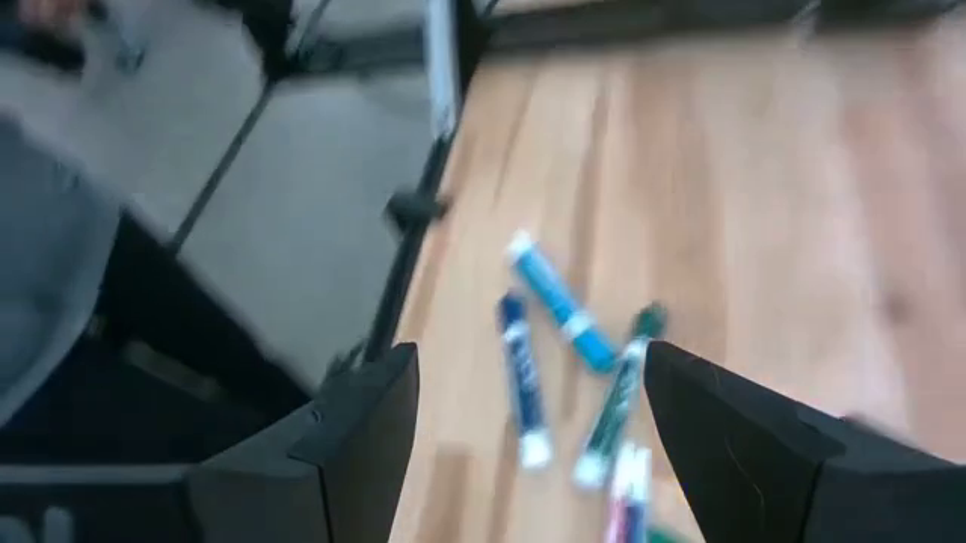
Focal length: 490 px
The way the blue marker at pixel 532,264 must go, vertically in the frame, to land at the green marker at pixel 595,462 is down.
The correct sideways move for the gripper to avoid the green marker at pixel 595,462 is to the left.
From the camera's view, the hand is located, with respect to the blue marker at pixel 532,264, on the left.
